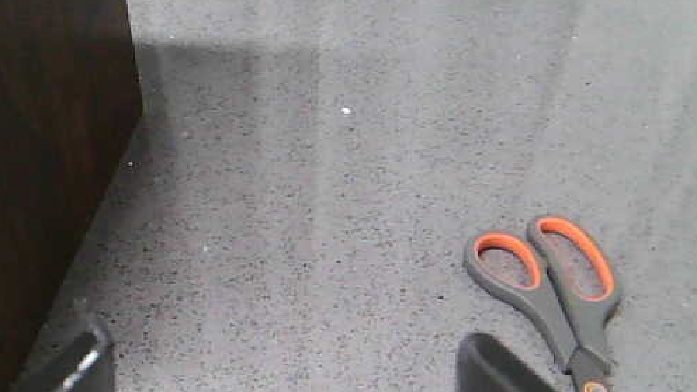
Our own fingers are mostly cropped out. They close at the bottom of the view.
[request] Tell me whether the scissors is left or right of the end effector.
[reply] Relative to the end effector, the scissors falls on the right.
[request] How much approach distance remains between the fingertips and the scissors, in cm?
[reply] Depth-wise, along the approach, the scissors lie in front of the fingers by 20.7 cm.
